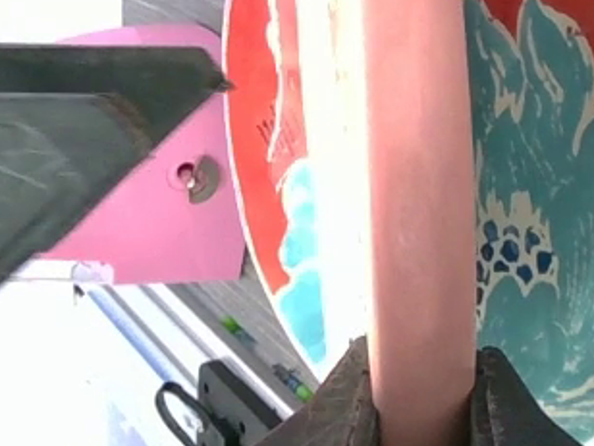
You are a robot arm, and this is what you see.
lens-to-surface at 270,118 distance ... 13 in
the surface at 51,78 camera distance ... 9 in
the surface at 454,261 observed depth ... 4 in
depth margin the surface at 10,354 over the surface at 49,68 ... 16 in
